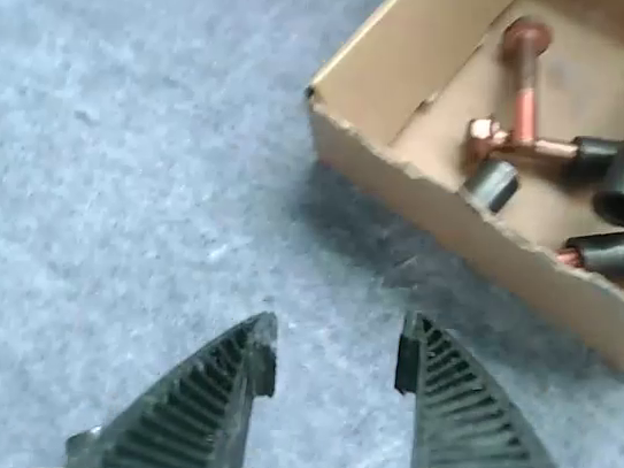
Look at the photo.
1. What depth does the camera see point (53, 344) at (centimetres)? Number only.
20.0
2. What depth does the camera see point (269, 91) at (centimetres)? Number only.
23.9
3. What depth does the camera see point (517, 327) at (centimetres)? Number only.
19.6
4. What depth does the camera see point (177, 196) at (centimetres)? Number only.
22.1
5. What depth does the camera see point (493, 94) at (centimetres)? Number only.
23.1
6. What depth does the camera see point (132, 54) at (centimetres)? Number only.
24.9
